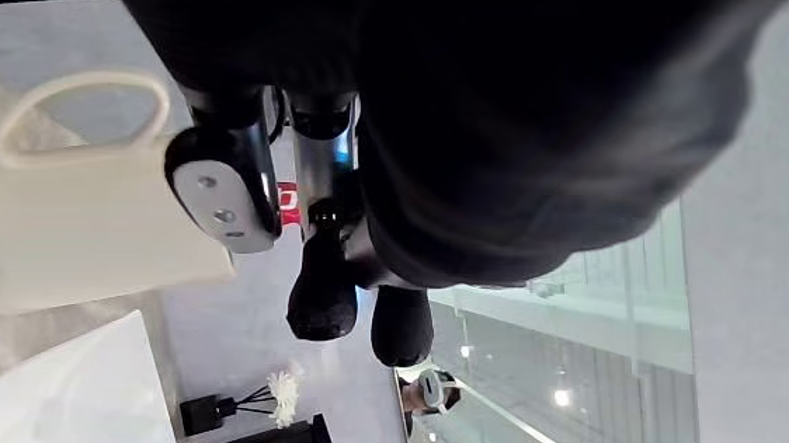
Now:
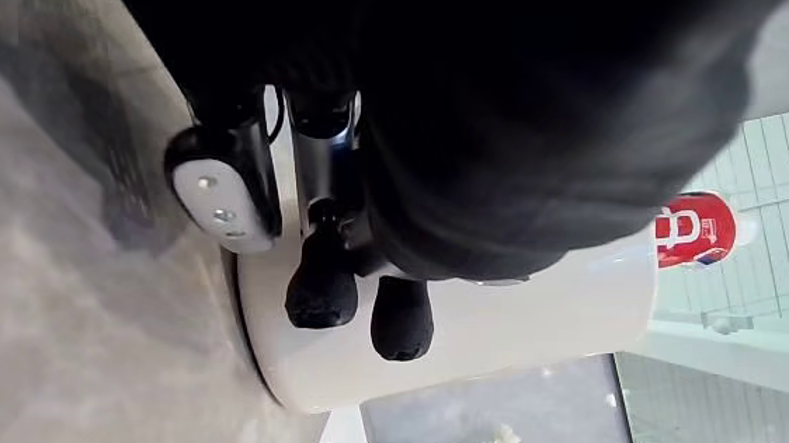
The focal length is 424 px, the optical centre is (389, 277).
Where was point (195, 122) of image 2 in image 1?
on the gripper
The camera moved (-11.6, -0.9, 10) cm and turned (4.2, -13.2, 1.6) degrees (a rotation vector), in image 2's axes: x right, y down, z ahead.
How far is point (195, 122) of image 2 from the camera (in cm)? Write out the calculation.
Match in image 1: it moves with the camera, so can't triangulate
Depth by eye ≈ 7.6 cm
